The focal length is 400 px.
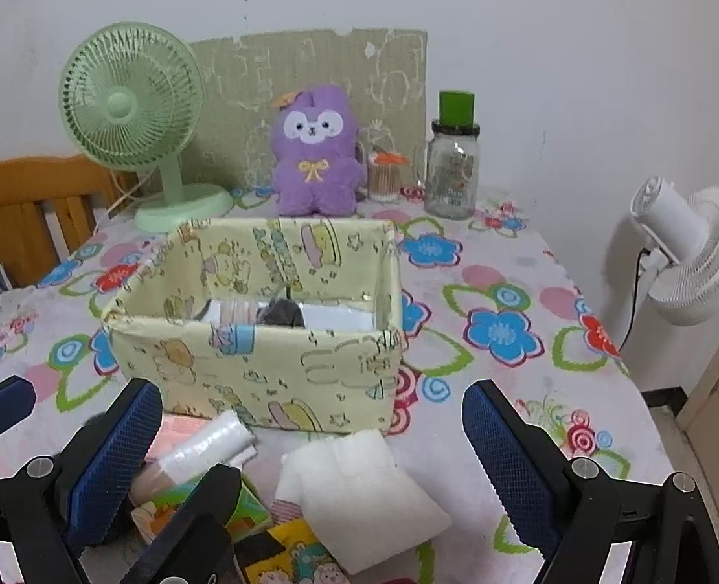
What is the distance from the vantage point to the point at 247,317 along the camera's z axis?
1.228 feet

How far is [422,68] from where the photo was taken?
58.6cm

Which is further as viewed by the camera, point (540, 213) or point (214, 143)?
point (540, 213)

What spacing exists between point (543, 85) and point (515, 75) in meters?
0.058

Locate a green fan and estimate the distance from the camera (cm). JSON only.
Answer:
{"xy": [133, 109], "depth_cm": 40.8}

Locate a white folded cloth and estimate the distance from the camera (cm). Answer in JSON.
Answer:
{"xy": [366, 498], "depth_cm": 20.5}

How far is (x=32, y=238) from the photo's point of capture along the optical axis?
728 mm

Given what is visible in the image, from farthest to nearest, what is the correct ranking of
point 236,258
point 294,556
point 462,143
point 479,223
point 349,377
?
1. point 479,223
2. point 462,143
3. point 236,258
4. point 349,377
5. point 294,556

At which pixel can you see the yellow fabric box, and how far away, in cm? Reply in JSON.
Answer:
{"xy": [263, 368], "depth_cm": 23.2}

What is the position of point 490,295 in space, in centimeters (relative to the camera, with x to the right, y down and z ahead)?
(14.3, 0.5, 42.0)

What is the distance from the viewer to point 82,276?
0.446 metres

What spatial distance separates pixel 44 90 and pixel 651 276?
50.14 inches

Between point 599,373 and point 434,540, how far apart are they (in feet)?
0.719

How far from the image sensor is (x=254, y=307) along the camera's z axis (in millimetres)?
379

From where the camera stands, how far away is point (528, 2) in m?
0.504

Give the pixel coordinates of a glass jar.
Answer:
(454,168)

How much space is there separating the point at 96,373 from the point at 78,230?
1.947 feet

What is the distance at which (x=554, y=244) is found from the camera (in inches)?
29.79

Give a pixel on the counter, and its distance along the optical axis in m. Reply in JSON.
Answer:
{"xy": [541, 284], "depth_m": 0.439}

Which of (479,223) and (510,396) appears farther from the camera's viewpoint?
(479,223)

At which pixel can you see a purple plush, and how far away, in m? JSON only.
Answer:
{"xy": [315, 155], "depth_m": 0.554}

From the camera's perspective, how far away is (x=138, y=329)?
22.0cm

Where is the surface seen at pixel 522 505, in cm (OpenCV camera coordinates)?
(3.9, 4.9, 7.7)
